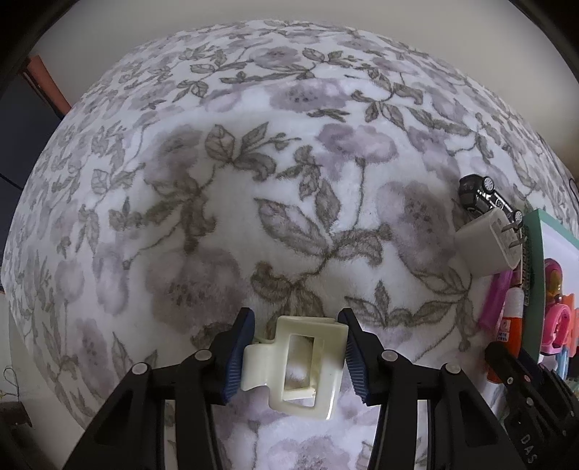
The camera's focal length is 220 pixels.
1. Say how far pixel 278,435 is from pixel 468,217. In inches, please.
roughly 8.6 in
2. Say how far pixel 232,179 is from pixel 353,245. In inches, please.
roughly 3.8 in
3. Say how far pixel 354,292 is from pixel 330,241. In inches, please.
roughly 1.4 in
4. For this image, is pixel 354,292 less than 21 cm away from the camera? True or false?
true
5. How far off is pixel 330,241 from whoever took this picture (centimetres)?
roughly 13.9 cm
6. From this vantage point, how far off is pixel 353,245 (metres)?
roughly 0.138 m
